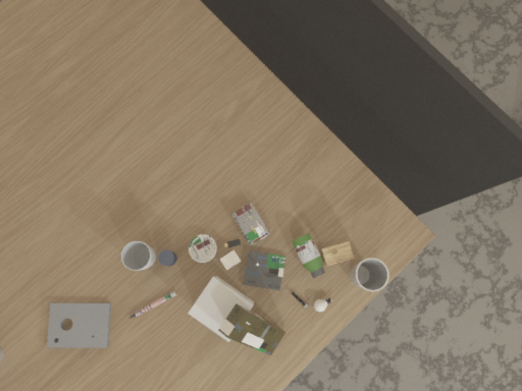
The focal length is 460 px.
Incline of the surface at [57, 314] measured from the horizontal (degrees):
1
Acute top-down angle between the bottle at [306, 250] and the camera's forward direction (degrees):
29
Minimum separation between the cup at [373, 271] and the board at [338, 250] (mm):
14
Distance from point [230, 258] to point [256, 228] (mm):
87
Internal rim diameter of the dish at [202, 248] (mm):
54
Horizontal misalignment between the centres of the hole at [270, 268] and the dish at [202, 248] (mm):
158
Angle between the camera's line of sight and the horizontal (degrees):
80
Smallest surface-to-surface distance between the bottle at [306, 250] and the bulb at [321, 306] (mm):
48
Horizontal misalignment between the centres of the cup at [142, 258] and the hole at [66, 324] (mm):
217
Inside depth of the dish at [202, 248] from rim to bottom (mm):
13
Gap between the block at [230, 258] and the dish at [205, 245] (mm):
15
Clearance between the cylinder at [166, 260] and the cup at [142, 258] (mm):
8
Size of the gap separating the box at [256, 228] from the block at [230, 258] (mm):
37
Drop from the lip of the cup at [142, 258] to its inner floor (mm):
78
